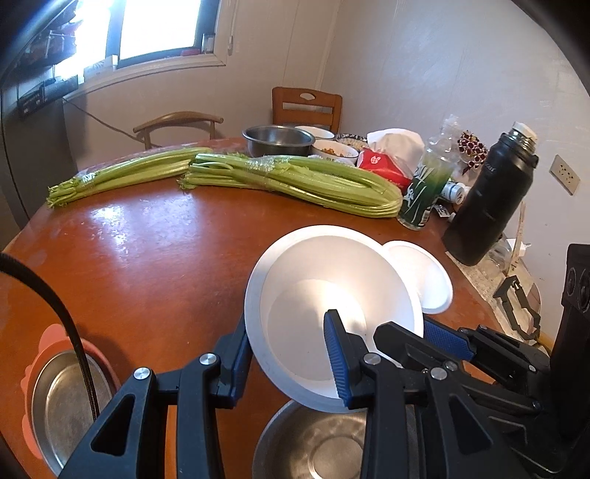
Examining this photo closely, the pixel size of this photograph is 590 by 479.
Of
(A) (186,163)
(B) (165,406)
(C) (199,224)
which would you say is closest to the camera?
(B) (165,406)

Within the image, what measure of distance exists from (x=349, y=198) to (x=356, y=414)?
0.31m

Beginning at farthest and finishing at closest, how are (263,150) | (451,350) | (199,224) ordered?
(263,150)
(199,224)
(451,350)

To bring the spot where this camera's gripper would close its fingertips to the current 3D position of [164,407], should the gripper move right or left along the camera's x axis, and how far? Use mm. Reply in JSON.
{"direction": "left", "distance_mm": 49}

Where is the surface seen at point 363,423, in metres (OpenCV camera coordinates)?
(0.065, 0.152, 0.159)

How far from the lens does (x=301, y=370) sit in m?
0.12

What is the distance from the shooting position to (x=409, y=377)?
0.224 feet

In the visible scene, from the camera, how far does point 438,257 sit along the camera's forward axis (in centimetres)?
34.9

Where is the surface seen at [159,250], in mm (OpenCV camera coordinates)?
(-178, -9, 266)

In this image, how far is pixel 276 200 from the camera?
38.0 cm

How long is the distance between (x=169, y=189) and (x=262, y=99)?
105.9 cm

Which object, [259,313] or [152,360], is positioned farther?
[152,360]

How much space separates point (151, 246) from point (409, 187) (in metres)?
0.44

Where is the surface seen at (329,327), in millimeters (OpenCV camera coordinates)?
(18, 35, 107)

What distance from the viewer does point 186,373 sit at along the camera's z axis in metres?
0.07

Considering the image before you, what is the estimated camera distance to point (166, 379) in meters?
0.07

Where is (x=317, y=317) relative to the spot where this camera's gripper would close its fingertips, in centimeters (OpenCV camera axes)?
(1.6, 0.5, 1.6)

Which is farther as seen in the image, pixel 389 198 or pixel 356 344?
pixel 389 198

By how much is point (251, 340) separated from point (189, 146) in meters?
0.60

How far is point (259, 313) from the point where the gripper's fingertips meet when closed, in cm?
3.4

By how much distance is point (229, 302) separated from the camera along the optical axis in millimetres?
234

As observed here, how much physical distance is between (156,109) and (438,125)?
4.365 ft

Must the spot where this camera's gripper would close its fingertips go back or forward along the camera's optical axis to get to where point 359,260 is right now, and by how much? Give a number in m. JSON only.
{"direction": "forward", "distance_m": 0.019}

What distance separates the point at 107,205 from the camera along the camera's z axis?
31.0 centimetres

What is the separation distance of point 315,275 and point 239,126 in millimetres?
1285

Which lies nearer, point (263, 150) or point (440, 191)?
point (440, 191)

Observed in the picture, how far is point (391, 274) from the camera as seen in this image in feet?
0.46
